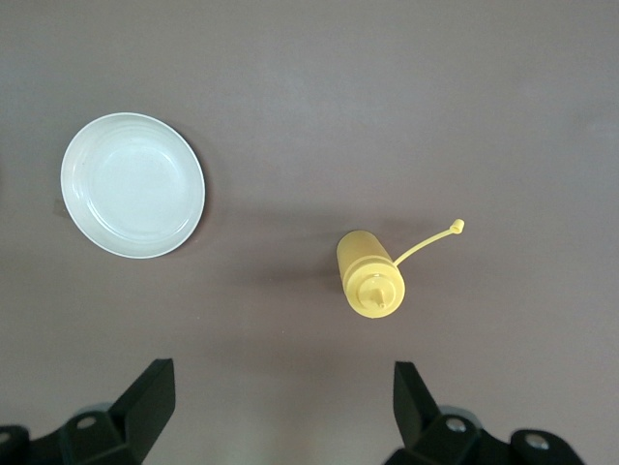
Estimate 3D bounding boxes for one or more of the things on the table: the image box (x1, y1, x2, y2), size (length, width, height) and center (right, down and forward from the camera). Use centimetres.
1. yellow squeeze bottle: [337, 219, 464, 319], [13.7, 6.3, 18.3], [10.4, 2.7, 45.2] cm
2. white plate: [61, 112, 205, 259], [19.4, 19.2, 2.0], [-24.4, -6.3, 52.4] cm

